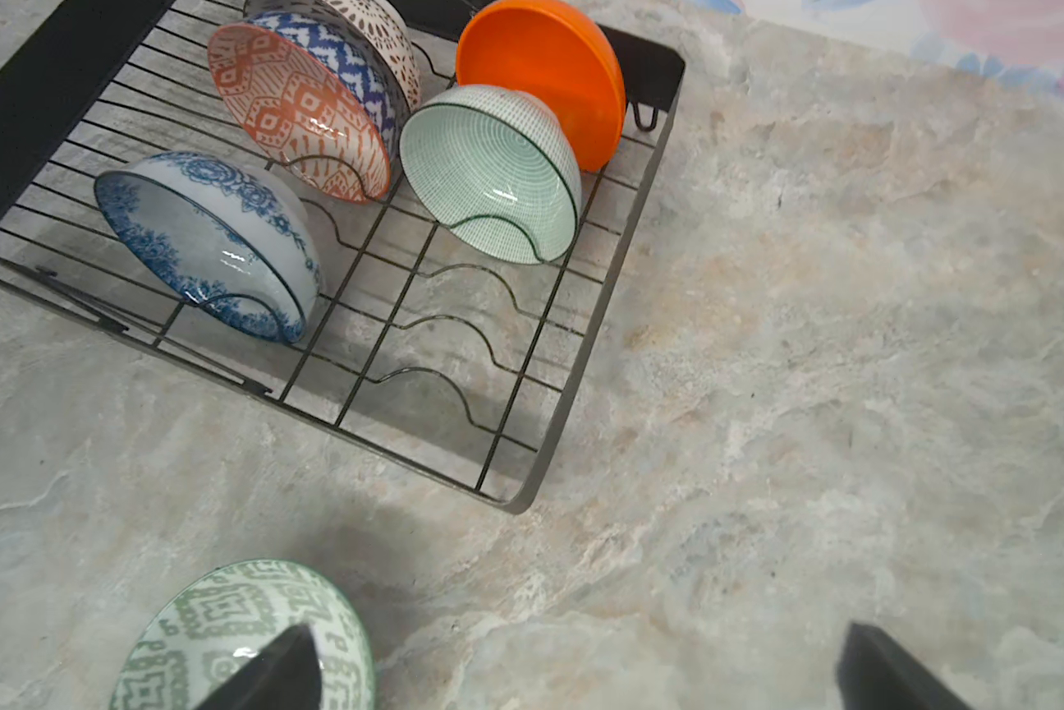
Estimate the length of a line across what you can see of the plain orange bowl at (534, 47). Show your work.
True size ≈ 10.3 cm
Opposite edges: (474, 15), (624, 119)
Apparent size = √((624 - 474)² + (119 - 15)²) = 183 px
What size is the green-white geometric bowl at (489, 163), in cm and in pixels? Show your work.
True size ≈ 11.2 cm
Opposite edges: (452, 88), (539, 262)
Apparent size = √((539 - 452)² + (262 - 88)²) = 195 px
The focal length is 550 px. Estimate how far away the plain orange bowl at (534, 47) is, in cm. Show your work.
Depth = focal length × true size / apparent size = 550 × 10.3 / 183 = 31.0 cm
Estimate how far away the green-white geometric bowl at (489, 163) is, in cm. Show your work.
Depth = focal length × true size / apparent size = 550 × 11.2 / 195 = 31.6 cm
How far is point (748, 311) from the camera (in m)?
0.369
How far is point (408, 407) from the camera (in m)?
0.348
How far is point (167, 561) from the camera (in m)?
0.318
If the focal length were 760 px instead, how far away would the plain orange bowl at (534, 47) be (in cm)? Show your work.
Depth = focal length × true size / apparent size = 760 × 10.3 / 183 = 42.8 cm
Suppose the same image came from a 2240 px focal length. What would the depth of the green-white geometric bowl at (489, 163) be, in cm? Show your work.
Depth = focal length × true size / apparent size = 2240 × 11.2 / 195 = 128.7 cm
